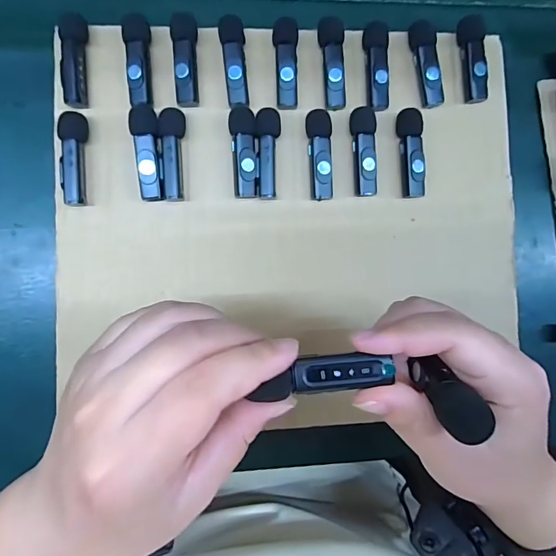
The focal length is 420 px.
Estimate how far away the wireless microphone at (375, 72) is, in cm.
31.4
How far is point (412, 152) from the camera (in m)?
0.310
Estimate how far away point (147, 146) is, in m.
0.292
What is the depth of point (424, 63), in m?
0.314
